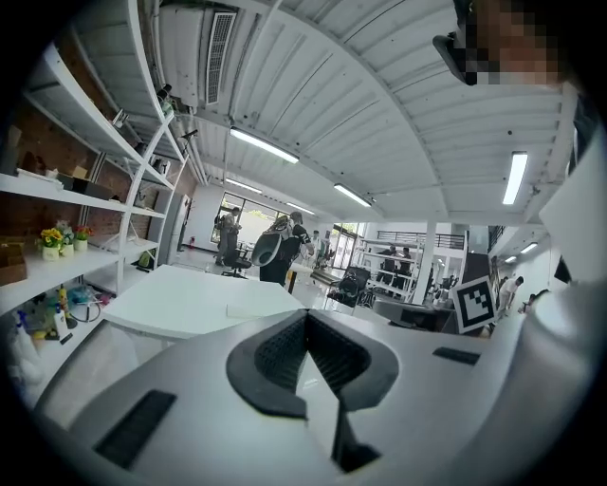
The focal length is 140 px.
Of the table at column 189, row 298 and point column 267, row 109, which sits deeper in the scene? Point column 267, row 109
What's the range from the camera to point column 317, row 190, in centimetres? 418.0 cm
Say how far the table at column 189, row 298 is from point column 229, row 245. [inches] 102.5 in
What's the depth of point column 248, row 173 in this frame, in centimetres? 392.4 cm
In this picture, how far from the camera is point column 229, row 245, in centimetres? 282.7 cm
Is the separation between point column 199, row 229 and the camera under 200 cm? No
